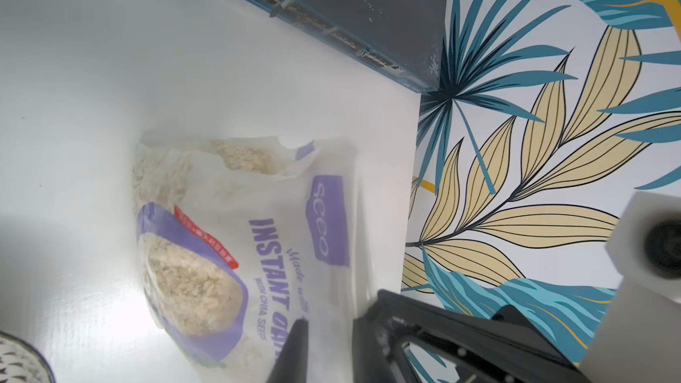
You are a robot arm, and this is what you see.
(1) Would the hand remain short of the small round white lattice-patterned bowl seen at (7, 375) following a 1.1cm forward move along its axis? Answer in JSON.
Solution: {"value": true}
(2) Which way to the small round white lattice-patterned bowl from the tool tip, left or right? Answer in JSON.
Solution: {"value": "left"}
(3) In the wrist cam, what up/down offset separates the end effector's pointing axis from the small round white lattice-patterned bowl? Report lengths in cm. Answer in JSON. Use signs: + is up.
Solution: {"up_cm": -7.6}
